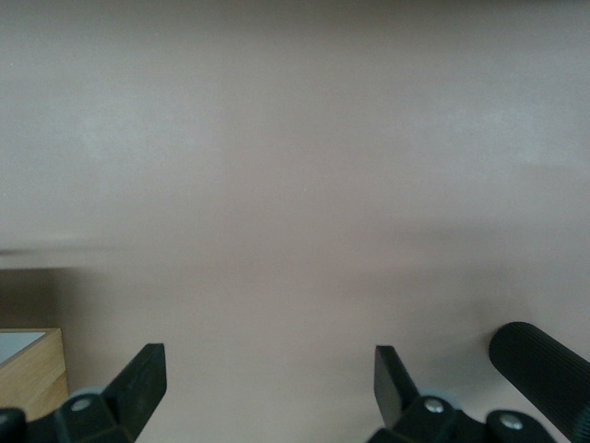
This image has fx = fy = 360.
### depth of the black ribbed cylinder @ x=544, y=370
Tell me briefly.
Looks like 18.6 inches.

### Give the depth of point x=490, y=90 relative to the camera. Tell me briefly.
Approximately 20.6 inches.

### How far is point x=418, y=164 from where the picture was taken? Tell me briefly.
Looks like 21.2 inches.

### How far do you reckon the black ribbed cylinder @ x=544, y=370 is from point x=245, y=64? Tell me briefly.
Roughly 23.2 inches in a straight line.

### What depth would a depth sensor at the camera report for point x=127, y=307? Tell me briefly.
Around 22.4 inches.

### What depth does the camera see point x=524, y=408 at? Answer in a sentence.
It's roughly 23.9 inches from the lens.

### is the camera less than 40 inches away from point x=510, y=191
Yep

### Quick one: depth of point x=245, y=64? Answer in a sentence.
That's 20.1 inches.

